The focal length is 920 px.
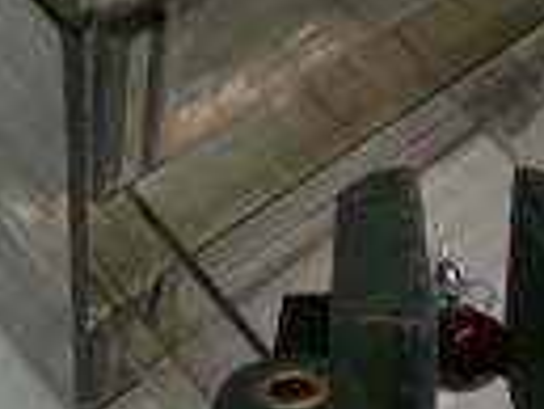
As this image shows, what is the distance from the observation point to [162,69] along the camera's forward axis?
9.1 centimetres

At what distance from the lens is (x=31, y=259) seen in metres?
0.128

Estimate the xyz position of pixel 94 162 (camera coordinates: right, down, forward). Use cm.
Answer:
(-1.8, -0.4, 9.6)

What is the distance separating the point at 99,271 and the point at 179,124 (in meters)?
0.025

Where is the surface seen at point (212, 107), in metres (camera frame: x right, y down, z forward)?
(-0.006, -0.011, 0.106)

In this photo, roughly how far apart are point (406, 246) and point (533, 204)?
0.050 feet

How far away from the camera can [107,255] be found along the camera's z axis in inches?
4.51

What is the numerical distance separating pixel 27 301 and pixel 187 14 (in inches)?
2.80

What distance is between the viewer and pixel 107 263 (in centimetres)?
11.6

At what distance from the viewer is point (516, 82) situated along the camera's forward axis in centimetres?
22.7

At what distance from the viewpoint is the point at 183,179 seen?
0.377 ft

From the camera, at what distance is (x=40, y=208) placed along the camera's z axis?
0.112 metres

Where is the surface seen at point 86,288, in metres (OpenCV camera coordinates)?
(-0.023, 0.011, 0.121)

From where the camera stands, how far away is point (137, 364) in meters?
0.150

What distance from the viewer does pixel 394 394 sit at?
0.080 meters
